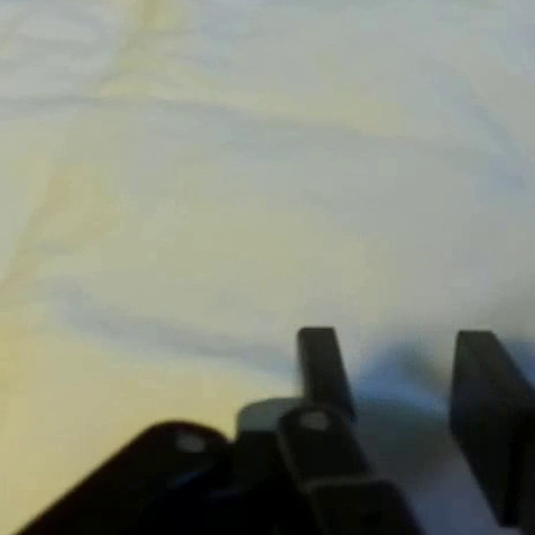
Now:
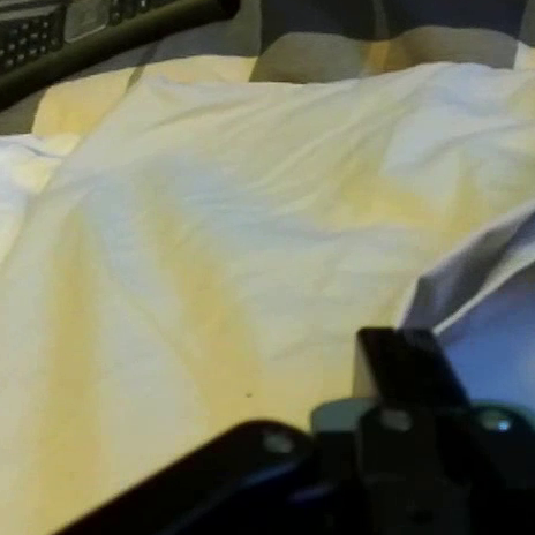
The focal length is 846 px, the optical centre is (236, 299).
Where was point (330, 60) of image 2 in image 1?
out of view
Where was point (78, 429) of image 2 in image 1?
out of view
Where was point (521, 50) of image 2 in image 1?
out of view
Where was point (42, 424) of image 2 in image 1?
out of view
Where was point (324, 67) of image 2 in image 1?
out of view
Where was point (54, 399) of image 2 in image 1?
out of view
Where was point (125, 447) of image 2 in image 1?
out of view
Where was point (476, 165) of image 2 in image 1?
out of view
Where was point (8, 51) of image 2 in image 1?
out of view
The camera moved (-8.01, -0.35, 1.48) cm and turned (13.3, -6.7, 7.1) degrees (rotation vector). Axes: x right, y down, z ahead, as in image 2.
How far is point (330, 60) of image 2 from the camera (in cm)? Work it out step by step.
In image 1: out of view, so can't triangulate
Estimated depth ~ 42.3 cm
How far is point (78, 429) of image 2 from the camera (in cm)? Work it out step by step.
In image 1: out of view, so can't triangulate
Estimated depth ~ 30.4 cm
